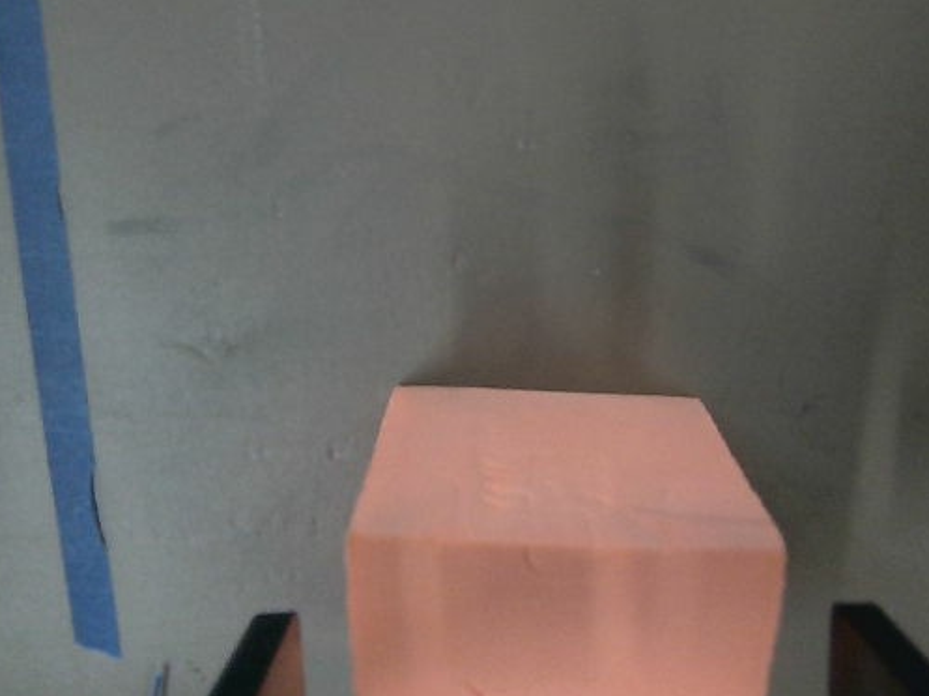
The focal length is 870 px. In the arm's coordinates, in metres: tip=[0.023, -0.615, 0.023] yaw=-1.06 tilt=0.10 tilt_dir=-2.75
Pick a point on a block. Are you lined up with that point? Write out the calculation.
Block: at (569, 556)
Where the gripper would land: (560, 628)
Gap right in the picture: about 0.000 m
Gap up in the picture: about 0.032 m
Picture right, in the arm's axes = (cos(yaw), sin(yaw)) = (cos(-1.06), sin(-1.06)) = (0.489, -0.872)
Picture up, in the arm's axes = (-sin(yaw), cos(yaw)) = (0.872, 0.489)
Move = gap right * picture right + gap up * picture up = 0.000 * (0.489, -0.872) + 0.032 * (0.872, 0.489) = (0.028, 0.016) m
Goal = tip + move = (0.023, -0.615) + (0.028, 0.016) = (0.051, -0.599) m
Distance to move = sqrt(0.028^2 + 0.016^2) = 0.032 m
Lined up (within 0.02 m)? 0.032 >= 0.02, so no
